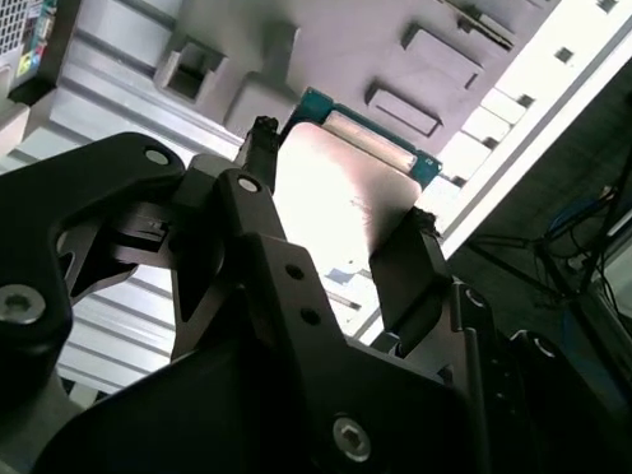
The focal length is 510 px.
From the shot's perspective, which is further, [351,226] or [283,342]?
[351,226]

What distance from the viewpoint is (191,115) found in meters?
0.387

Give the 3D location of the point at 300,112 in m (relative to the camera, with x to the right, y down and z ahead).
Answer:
(-0.004, -0.033, 0.132)

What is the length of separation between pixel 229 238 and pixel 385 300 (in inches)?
2.49

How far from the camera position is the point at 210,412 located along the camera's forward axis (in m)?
0.066

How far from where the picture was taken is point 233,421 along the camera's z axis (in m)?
0.066

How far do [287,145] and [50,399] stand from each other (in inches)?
3.48

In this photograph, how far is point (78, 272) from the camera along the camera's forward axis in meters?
0.091

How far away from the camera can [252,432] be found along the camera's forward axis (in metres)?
0.066

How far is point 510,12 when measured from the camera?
0.338 metres

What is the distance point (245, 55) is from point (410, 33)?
11.6 cm

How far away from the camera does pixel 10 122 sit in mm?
306

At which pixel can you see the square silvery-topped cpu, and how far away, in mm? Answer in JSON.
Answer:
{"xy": [339, 194], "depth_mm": 144}

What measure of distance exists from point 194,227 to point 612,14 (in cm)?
36.5

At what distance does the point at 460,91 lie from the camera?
36.9 cm

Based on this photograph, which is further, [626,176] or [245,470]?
[626,176]

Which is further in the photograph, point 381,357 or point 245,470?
point 381,357

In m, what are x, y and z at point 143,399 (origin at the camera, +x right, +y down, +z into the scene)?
(-0.022, 0.020, 0.063)
